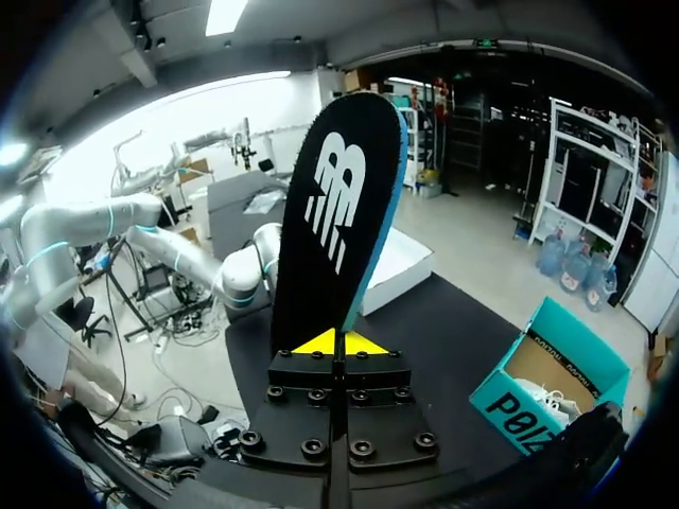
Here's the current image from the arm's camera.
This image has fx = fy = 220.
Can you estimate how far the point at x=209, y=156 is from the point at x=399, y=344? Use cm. Around 439.0 centimeters
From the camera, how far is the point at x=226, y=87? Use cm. Around 305.5 centimeters
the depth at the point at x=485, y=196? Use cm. Around 339.4 centimeters
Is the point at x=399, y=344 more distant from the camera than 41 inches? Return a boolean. False
